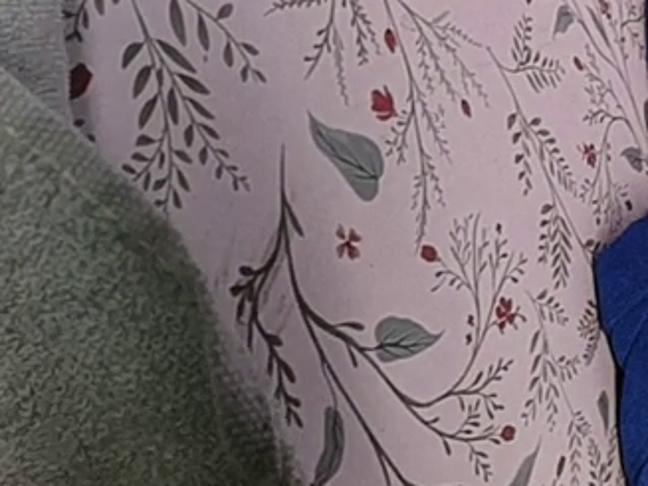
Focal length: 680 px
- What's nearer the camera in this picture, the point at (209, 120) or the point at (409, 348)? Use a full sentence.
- Weighing the point at (209, 120) against the point at (409, 348) for camera distance, the nearer is the point at (209, 120).
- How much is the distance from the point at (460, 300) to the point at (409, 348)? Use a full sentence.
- The vector from the point at (460, 300) to the point at (409, 348) has a length of 31 mm.
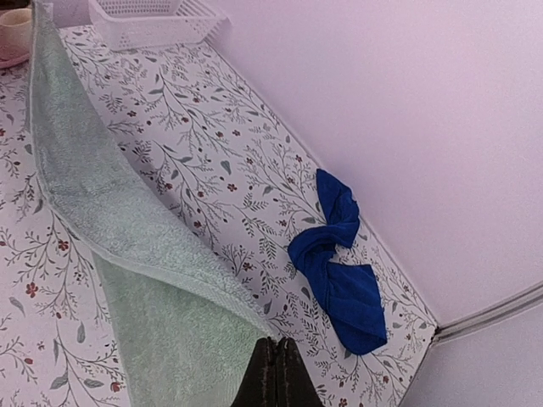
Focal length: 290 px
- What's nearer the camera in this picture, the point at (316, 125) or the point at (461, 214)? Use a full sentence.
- Weighing the point at (316, 125) against the point at (461, 214) for camera distance, the nearer is the point at (461, 214).
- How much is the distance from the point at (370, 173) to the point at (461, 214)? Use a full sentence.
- The vector from the point at (370, 173) to the point at (461, 214) has a length of 208 mm.
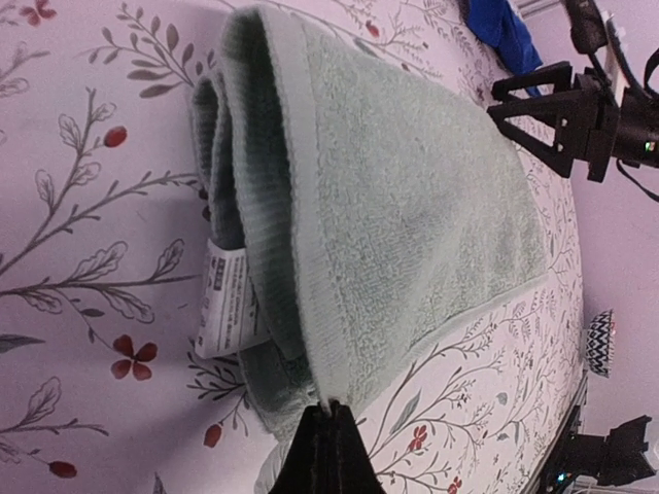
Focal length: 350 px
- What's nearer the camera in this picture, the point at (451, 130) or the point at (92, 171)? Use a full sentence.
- Weighing the point at (451, 130) against the point at (92, 171) for camera distance, the nearer is the point at (92, 171).
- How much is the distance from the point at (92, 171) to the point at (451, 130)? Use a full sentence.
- The vector from the point at (92, 171) to the point at (451, 130) has a length of 178 mm.
